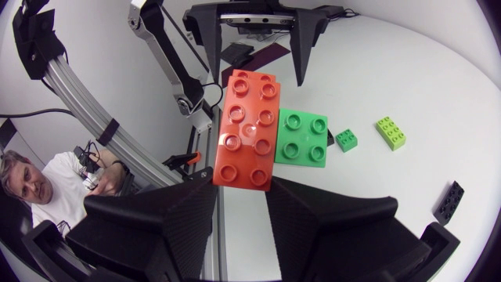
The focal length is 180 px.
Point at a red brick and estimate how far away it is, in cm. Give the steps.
Pixel: (246, 128)
Edge pixels: (220, 126), (276, 134)
Span in the image = sqrt((276 - 220)^2 + (134 - 126)^2) = 57 px
True span: about 3.0 cm
Distance from the camera = focal length * true span / span in the image = 180 * 3.0 / 57 = 9.5 cm
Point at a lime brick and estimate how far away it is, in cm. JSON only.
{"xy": [389, 131], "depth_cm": 23.4}
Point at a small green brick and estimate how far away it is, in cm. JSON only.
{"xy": [347, 140], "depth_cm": 27.7}
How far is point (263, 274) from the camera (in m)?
0.209
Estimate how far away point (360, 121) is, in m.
0.307
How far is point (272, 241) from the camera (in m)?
0.245
